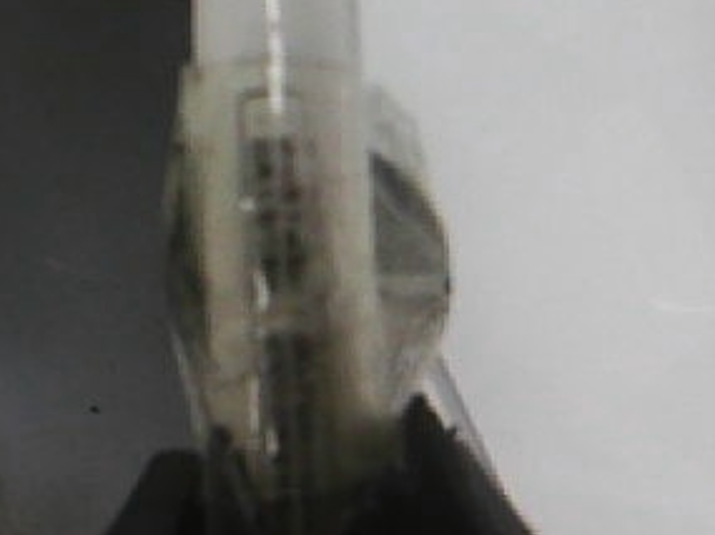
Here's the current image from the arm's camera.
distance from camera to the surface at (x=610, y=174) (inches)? roughly 13.6 inches
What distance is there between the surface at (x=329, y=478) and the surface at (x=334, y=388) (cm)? roughly 0.9 centimetres
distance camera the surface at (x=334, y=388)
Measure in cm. roughly 10.9 centimetres
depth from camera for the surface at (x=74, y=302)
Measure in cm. roughly 103.7 centimetres
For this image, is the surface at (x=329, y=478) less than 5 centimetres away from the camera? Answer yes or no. no
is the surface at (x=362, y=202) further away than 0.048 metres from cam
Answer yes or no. yes
